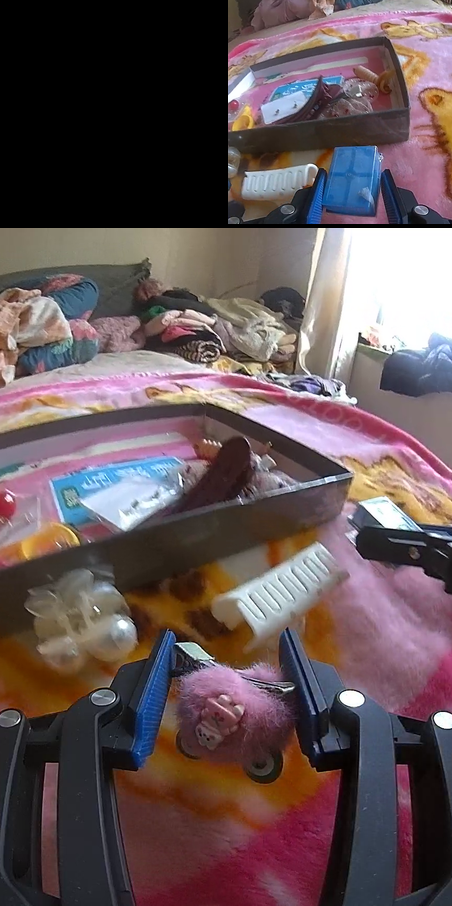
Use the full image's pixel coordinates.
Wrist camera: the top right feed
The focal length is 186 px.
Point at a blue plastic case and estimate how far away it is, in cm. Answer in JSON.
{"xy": [352, 181], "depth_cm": 10.4}
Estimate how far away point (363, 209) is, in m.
0.10
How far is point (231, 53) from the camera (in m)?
0.65
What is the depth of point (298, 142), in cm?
18.1
